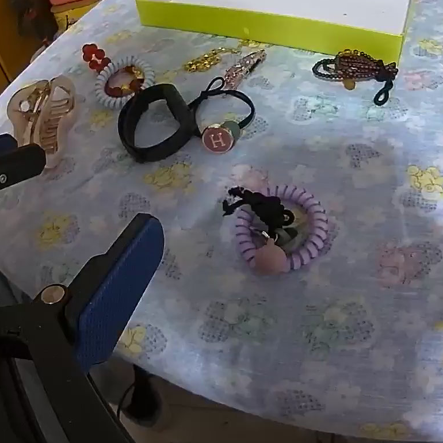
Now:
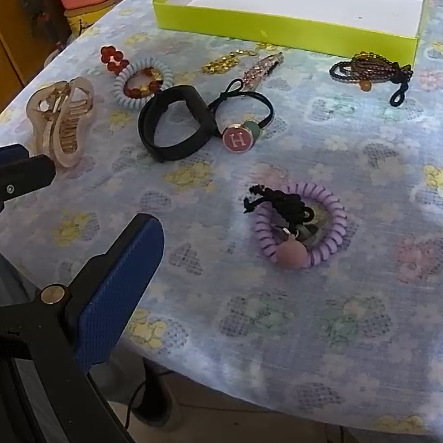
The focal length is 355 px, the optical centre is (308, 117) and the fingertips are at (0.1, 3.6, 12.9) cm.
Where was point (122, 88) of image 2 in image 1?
[103, 87]
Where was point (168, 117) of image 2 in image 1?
[149, 116]
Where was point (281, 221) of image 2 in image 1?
[260, 224]
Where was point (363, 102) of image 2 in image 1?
[346, 101]
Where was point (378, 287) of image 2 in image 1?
[360, 293]
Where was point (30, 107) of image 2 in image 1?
[10, 108]
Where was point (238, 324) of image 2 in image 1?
[217, 329]
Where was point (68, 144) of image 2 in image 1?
[49, 144]
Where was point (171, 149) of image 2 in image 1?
[151, 150]
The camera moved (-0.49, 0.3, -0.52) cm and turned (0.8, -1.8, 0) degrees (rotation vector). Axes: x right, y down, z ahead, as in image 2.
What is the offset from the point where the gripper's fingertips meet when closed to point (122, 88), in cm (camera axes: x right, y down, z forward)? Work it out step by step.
Same point in image 1: (103, 87)
Lens distortion: too large to triangulate
Depth by eye ≈ 27.1 cm
Right of the camera ≈ -15.9 cm
Down from the camera ≈ -2.5 cm
From the fingertips = (right, down, depth) - fingertips = (-15.9, -2.5, 27.1) - (0.1, 3.6, 12.9) = (-16.0, -6.1, 14.2) cm
Is that point where the fingertips would close? no
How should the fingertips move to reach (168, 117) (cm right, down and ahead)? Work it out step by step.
Same point in image 1: (149, 116)
Lens distortion: too large to triangulate
Depth by eye ≈ 26.1 cm
Right of the camera ≈ -10.9 cm
Down from the camera ≈ 0.0 cm
From the fingertips = (right, down, depth) - fingertips = (-10.9, 0.0, 26.1) - (0.1, 3.6, 12.9) = (-11.0, -3.6, 13.2) cm
Is that point where the fingertips would close? no
